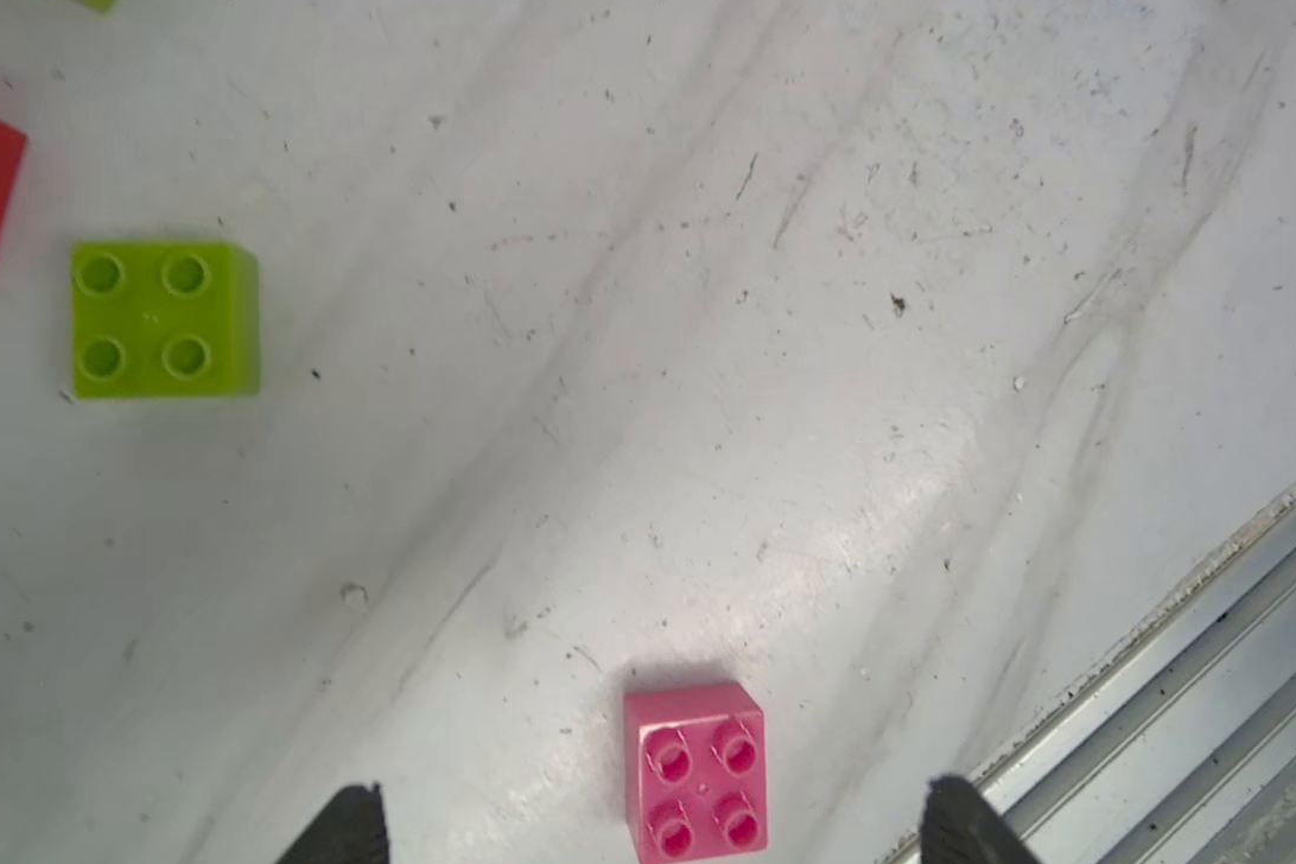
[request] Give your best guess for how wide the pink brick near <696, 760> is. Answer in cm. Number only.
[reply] 3.4
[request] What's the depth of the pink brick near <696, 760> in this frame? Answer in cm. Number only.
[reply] 19.2
